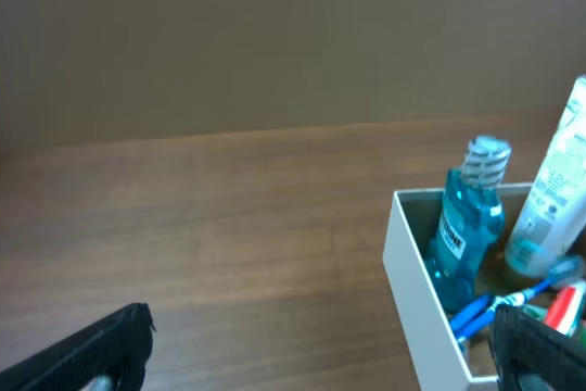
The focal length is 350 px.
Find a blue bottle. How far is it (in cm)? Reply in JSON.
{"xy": [472, 217], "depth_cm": 28.8}
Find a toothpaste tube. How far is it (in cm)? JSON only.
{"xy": [564, 313], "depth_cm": 30.3}
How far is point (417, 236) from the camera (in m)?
0.377
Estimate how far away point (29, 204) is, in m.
0.495
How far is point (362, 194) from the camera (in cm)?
50.8
